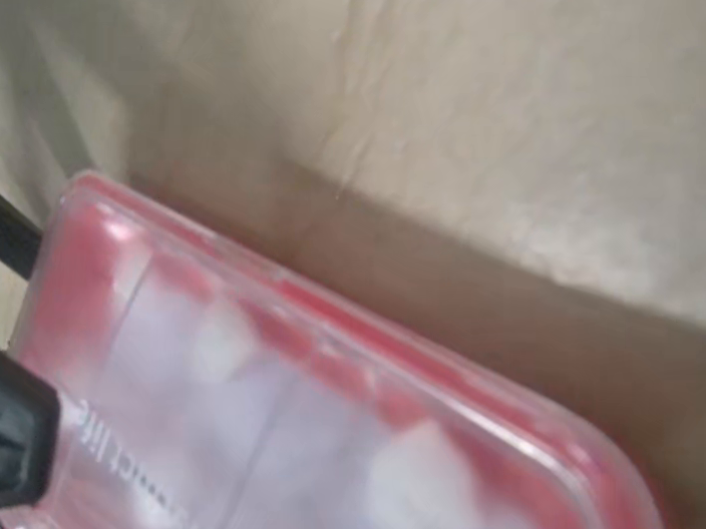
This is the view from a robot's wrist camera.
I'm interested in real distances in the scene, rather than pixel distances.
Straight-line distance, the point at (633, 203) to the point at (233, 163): 6 centimetres.
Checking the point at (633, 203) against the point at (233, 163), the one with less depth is the point at (633, 203).
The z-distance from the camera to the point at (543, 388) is 8 centimetres.
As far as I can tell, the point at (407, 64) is 9 centimetres from the camera.
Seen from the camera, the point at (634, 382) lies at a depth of 8 centimetres.
